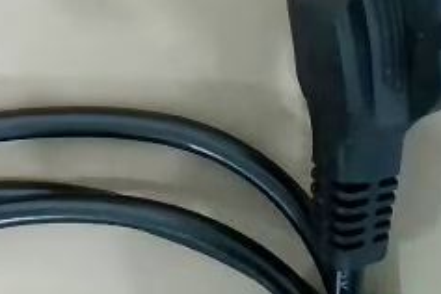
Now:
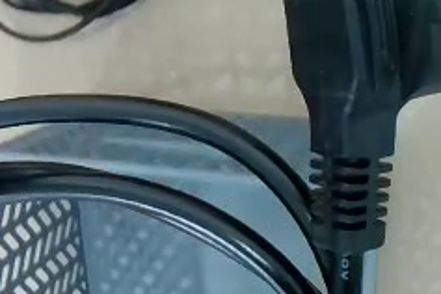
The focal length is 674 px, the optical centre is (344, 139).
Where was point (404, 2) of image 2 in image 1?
moved
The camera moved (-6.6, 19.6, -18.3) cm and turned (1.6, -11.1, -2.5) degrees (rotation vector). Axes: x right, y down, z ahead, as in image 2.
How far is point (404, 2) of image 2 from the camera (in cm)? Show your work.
In image 1: it moved, so can't triangulate
Estimated depth ~ 11.2 cm
